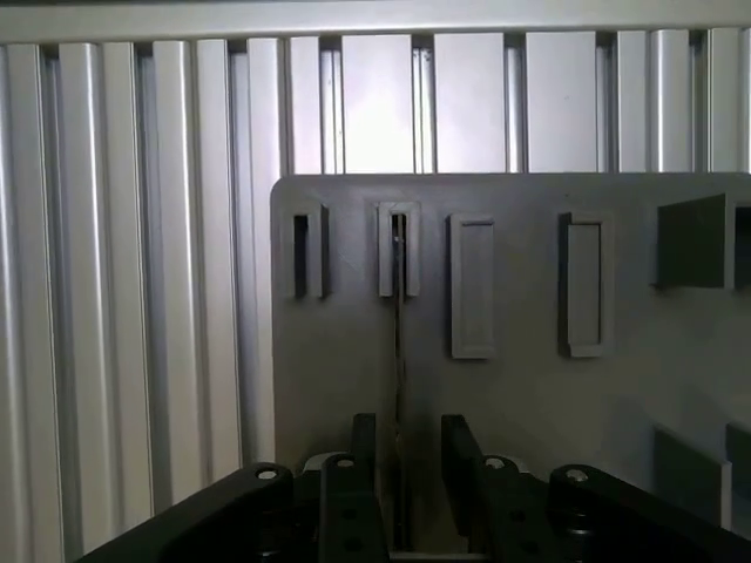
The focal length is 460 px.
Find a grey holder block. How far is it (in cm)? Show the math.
Location: (471, 229)
Endpoints: (471, 213), (473, 357)
Size in pixels = √((473 − 471)² + (357 − 213)²) = 144 px
Actual size ≈ 5.8 cm
Depth = focal length × actual size ÷ size in pixels = 460 × 5.8 ÷ 144 = 18.5 cm
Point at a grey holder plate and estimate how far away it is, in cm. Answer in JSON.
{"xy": [546, 334], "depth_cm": 19.2}
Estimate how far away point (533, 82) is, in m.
0.20
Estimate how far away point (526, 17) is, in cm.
19.6
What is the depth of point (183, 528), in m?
0.08
